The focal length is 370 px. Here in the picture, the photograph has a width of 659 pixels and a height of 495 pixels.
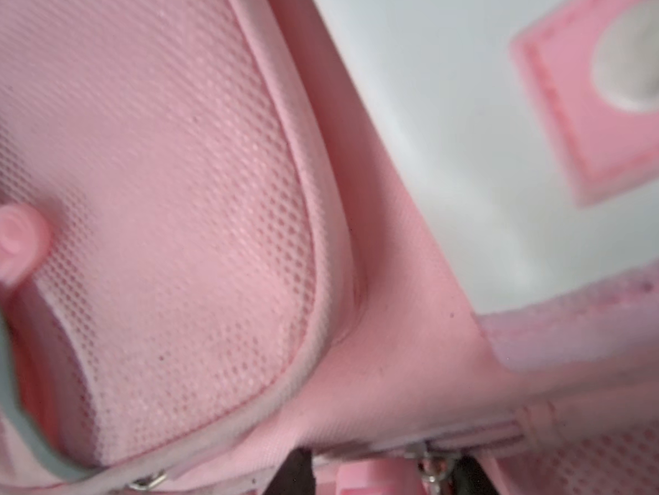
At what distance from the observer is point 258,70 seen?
65mm

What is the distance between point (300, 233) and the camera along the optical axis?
6.9 centimetres

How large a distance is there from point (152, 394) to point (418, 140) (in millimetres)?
82

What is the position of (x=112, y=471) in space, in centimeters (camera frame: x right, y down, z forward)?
(-5.4, 5.3, 10.2)

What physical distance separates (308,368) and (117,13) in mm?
72

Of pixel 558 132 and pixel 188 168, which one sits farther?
pixel 188 168

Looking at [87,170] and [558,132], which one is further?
[87,170]

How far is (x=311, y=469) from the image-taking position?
94 mm

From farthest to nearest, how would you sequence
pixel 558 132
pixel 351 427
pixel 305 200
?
pixel 351 427 > pixel 305 200 > pixel 558 132

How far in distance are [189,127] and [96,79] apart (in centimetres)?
2.5

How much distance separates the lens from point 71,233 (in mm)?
95

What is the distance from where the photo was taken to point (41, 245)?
0.317 ft

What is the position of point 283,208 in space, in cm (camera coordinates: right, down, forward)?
(-0.8, -0.6, 6.8)

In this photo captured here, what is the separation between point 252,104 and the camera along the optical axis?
66 mm

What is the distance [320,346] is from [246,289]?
18mm

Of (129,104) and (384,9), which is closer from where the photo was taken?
(384,9)

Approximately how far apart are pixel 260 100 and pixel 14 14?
0.208 ft

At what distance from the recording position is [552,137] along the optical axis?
0.045 metres

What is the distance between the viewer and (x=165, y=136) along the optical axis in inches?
3.07

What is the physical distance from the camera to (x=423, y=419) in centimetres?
7.9

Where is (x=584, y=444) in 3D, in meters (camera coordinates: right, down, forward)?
(0.054, 0.039, 0.071)

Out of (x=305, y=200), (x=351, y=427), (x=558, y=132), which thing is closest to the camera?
(x=558, y=132)
